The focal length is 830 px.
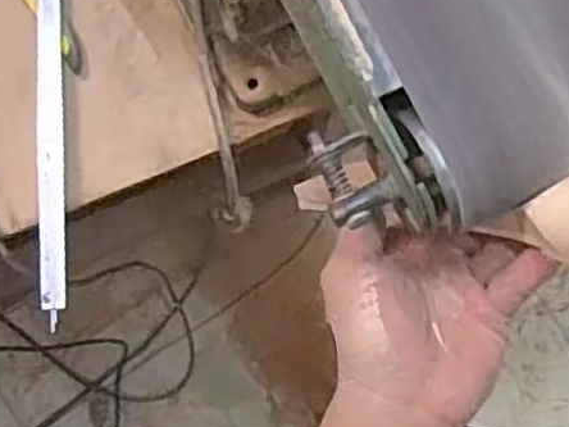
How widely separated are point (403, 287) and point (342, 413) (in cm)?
6.7

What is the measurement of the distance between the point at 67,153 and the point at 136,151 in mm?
50

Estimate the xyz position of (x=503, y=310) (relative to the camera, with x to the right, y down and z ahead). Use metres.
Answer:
(0.104, 0.047, 0.401)

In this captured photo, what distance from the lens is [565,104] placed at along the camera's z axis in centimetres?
34.4

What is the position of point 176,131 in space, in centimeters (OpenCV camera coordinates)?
(-8.1, -6.0, 61.4)

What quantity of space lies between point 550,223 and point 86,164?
1.186 feet

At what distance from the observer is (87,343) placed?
4.154 feet

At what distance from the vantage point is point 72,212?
1.942 ft

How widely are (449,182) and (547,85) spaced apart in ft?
0.180

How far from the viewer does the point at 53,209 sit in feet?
1.911

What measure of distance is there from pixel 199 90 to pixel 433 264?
0.869ft

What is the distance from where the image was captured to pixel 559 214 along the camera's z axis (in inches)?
13.99

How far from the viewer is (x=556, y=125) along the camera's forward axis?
34.6cm

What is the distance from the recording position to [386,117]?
0.350 m

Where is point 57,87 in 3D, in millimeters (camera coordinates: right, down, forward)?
(-165, -91, 599)

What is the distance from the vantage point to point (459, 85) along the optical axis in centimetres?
34.2

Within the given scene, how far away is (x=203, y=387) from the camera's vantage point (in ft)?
4.200

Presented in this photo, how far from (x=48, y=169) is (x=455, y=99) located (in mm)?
343
